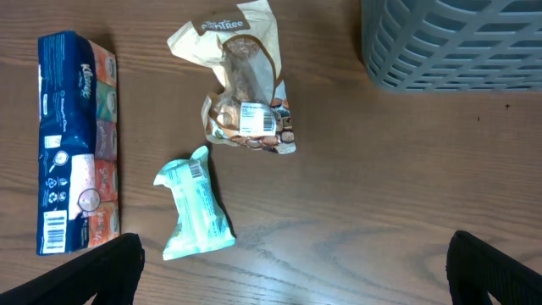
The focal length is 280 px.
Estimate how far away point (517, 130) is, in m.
0.336
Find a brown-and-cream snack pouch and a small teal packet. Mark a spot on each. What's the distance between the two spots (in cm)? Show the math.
Brown-and-cream snack pouch: pixel (226, 41), depth ≈ 33.5 cm
Small teal packet: pixel (201, 235), depth ≈ 32.8 cm
Difference across the image ≈ 23.7 cm
Depth difference = 33.5 − 32.8 = 0.7 cm
Total distance = √(difference across the image² + depth difference²) = √(23.7² + 0.7²) = 23.7 cm
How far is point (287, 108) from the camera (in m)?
0.366
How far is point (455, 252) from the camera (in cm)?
9.0
